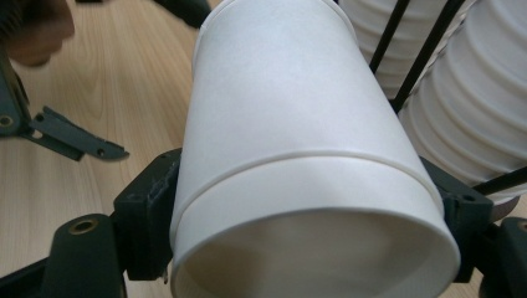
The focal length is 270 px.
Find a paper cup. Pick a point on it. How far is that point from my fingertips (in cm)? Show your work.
Where the fingertips would meet: pixel (284, 164), depth ≈ 11.2 cm
Paper cup: pixel (318, 183), depth ≈ 4.9 cm
Ahead = object depth - fingertip depth = 4.9 - 11.2 = -6.3 cm
Right of the fingertips ≈ 0.1 cm
Down from the fingertips ≈ 0.0 cm
Total distance = √(ahead² + right² + down²) = √((-6.3)² + 0.1² + 0.0²) = 6.3 cm
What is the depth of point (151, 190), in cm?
6.8
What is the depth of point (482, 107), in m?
0.119
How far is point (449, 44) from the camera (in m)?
0.135
